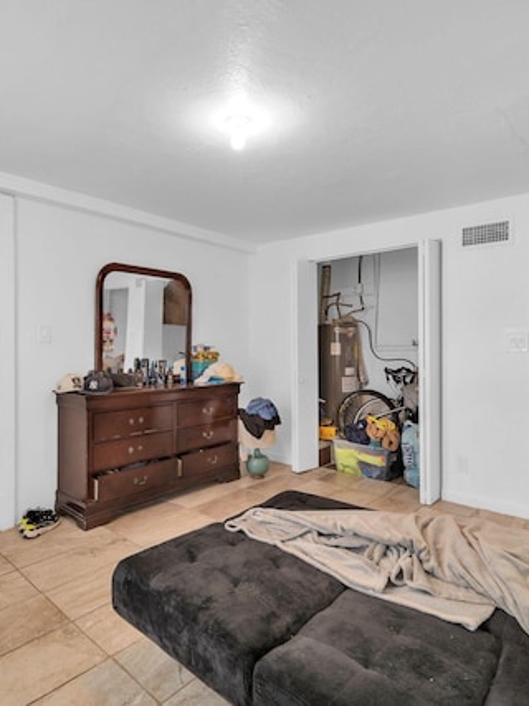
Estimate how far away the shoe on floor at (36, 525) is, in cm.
307.6
